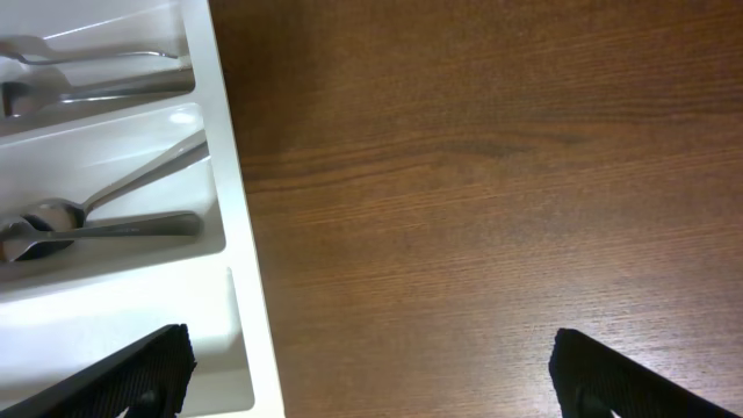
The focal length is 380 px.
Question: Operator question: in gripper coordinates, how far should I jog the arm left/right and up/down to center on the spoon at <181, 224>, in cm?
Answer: 14.7 to the left; 6.2 down

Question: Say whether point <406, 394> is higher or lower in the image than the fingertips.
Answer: lower

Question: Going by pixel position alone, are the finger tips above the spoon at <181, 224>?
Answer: no

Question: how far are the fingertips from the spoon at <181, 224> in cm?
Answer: 24.6

